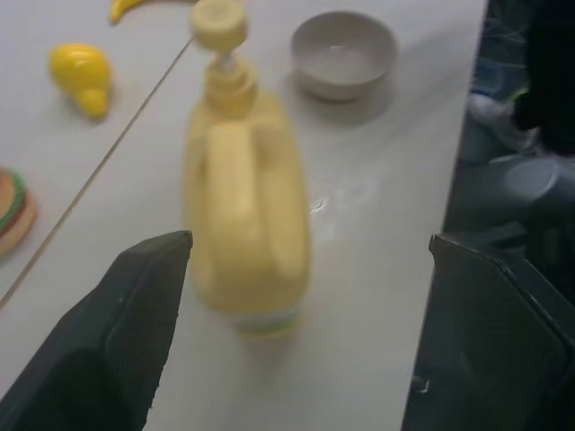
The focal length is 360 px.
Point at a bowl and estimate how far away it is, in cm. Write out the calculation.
Position in the image: (344, 51)
Opposite edges: (292, 62), (396, 49)
Apparent size = sqrt((396 - 292)**2 + (62 - 49)**2) = 105 px
Actual size ~ 11.6 cm
Distance from the camera = focal length * actual size / apparent size = 360 * 11.6 / 105 = 39.8 cm
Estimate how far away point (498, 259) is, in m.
0.074
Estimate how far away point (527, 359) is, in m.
0.064
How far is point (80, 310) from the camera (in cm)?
6.3
